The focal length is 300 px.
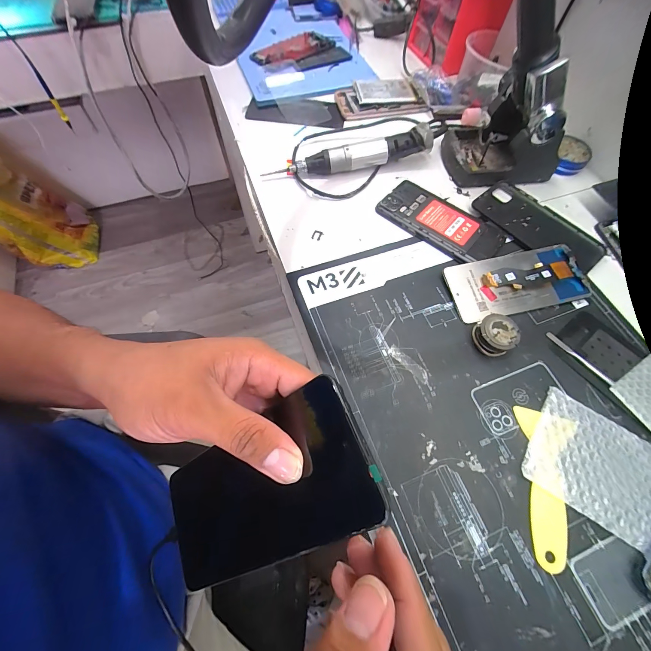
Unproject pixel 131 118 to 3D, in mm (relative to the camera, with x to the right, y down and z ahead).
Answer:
(-483, -516, 752)

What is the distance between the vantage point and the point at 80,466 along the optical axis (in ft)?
0.779

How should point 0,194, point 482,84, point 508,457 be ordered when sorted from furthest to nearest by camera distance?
1. point 0,194
2. point 482,84
3. point 508,457

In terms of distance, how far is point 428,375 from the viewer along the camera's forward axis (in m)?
0.305

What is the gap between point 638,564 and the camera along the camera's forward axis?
0.785 ft

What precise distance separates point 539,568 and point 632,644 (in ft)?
0.235

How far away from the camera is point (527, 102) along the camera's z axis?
37.0 centimetres

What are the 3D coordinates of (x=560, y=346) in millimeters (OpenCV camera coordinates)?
(252, 22, 324)

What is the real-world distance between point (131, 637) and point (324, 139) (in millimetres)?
596

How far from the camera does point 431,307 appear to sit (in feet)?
1.113

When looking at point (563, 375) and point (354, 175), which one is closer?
point (563, 375)

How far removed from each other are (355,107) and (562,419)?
525mm

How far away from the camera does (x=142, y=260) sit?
53.21 inches

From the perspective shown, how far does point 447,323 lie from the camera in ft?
1.088

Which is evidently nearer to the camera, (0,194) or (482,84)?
(482,84)

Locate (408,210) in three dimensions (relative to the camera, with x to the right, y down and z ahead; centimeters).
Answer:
(10.8, -15.1, 39.6)

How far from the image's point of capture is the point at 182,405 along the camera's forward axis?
0.478 feet

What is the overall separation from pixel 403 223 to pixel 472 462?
28.0 cm

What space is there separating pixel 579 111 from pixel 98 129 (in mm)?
1495

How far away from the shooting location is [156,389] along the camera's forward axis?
0.501ft

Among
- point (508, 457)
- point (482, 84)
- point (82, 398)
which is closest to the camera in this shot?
point (82, 398)

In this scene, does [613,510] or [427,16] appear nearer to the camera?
[613,510]

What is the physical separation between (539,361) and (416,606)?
0.275m
